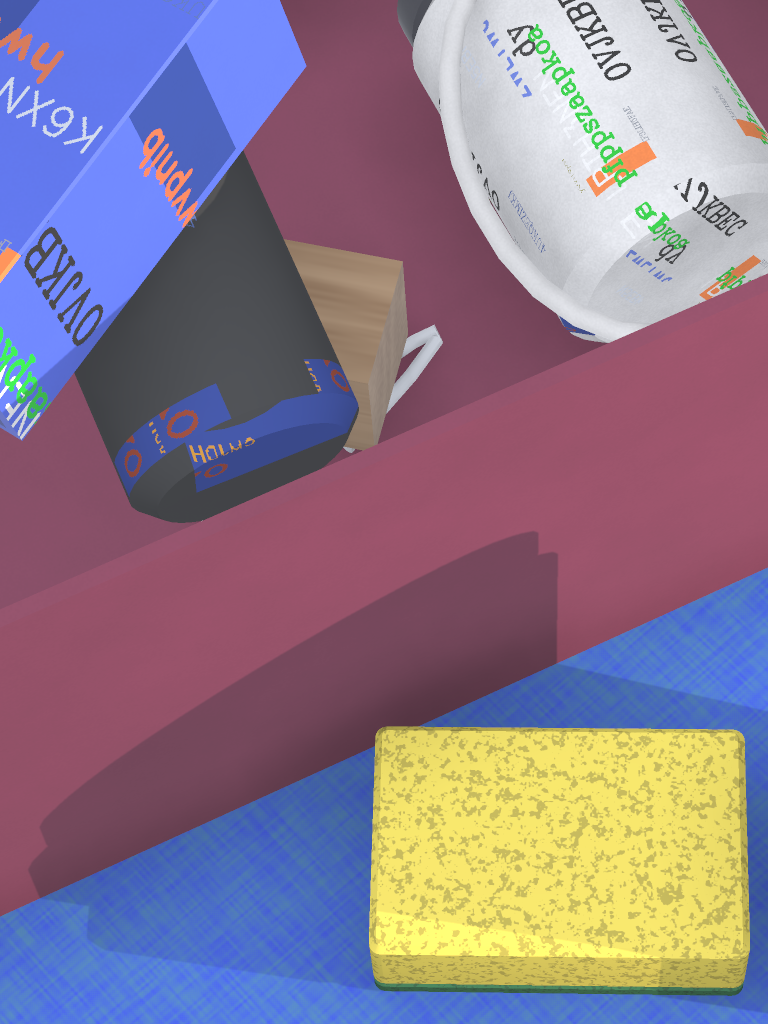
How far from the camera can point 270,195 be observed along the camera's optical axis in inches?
38.96

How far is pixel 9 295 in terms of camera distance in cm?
77.7

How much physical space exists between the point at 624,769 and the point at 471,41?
0.742ft

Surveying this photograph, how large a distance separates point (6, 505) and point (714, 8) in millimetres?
287

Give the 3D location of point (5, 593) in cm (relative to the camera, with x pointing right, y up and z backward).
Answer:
(-11.4, -2.5, -92.9)

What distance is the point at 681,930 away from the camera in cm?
83.8

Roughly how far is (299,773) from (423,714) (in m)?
0.04

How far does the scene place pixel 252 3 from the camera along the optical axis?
2.646ft

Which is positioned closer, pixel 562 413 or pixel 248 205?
pixel 562 413

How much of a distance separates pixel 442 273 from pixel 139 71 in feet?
0.68

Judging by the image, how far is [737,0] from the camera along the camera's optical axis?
3.333 feet

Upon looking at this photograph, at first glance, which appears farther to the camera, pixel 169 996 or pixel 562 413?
pixel 169 996

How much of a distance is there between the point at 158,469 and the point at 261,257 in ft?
0.22

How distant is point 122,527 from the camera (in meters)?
0.94

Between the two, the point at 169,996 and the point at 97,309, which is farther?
the point at 169,996

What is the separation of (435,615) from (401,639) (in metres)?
0.01

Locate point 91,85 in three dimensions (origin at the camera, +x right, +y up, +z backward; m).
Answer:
(-0.075, 0.109, -0.787)

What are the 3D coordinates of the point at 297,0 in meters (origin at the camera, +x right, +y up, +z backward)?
(-0.029, 0.170, -1.024)

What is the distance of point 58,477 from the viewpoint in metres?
0.95

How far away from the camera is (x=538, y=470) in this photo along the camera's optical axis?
799 mm

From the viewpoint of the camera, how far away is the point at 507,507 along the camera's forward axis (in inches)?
31.86
